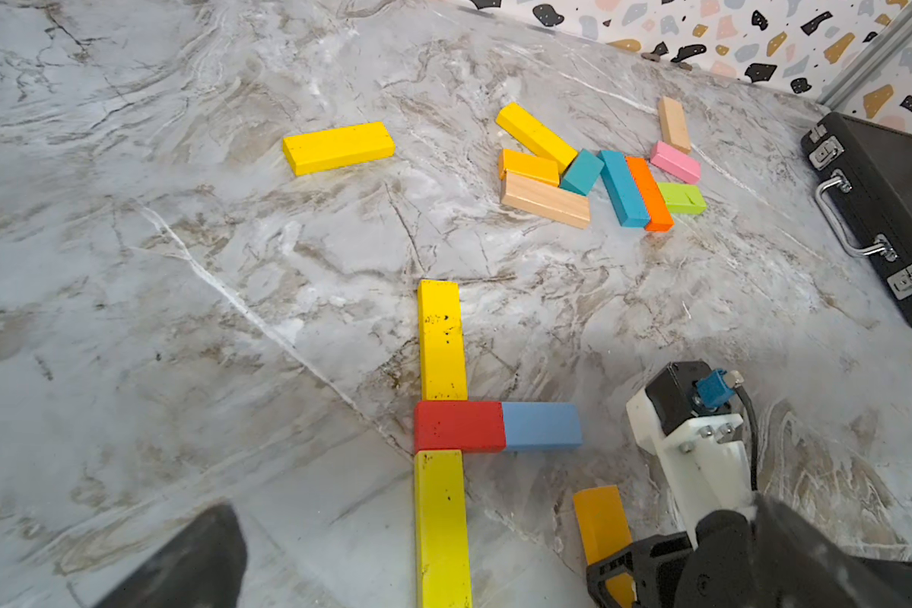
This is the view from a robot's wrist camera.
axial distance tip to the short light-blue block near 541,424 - 8.0 inches
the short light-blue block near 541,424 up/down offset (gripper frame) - down by 7.3 inches
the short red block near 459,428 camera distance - 13.4 inches
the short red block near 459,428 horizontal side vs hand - left
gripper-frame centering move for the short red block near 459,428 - left by 0.9 inches / down by 6.7 inches
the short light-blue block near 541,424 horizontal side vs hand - right
